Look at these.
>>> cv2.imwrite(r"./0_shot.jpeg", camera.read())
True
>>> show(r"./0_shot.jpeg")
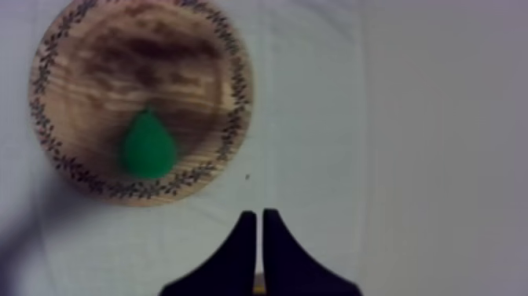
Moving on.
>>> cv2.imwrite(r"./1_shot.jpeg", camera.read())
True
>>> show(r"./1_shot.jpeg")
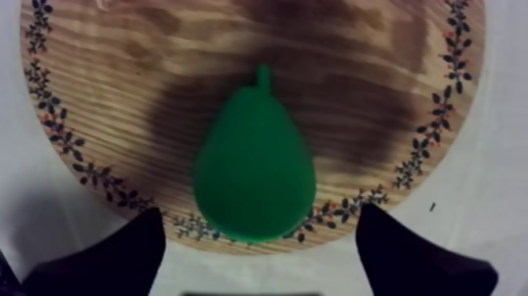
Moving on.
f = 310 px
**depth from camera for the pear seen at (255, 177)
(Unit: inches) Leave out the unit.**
5.4

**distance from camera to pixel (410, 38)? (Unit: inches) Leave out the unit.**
6.3

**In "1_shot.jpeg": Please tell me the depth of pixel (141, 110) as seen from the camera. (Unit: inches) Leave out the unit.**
6.7

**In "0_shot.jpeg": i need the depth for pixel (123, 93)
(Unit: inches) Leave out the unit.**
13.5

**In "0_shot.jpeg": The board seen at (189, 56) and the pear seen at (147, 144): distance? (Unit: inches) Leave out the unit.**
5.4

